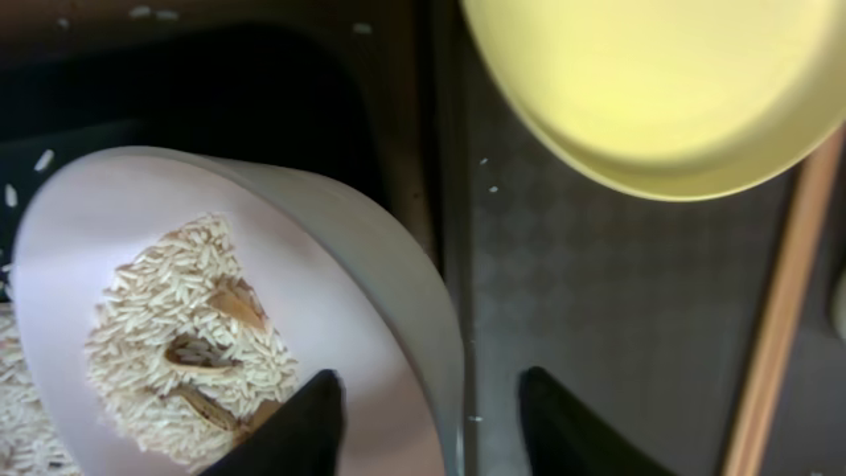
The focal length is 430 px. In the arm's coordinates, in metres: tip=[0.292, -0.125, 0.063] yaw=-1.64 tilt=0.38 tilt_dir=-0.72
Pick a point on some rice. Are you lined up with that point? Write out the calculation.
Rice: at (160, 317)
Spot straight below the gripper: (379, 298)
Error right in the image ≈ -0.066 m
Error up in the image ≈ 0.006 m, after correcting for the viewing angle (in raw pixels, the point is below the landing spot)
Image right, in the arm's axes = (cos(yaw), sin(yaw)) = (cos(-1.64), sin(-1.64)) = (-0.069, -0.998)
Image up, in the arm's axes = (-sin(yaw), cos(yaw)) = (0.998, -0.069)
Move = error right * image right + error up * image up = -0.066 * (-0.069, -0.998) + 0.006 * (0.998, -0.069) = (0.011, 0.065) m
New position = tip + move = (0.292, -0.125) + (0.011, 0.065) = (0.303, -0.060) m
Distance to move = sqrt(0.011^2 + 0.065^2) = 0.066 m
Lined up (within 0.02 m)? 0.066 >= 0.02, so no
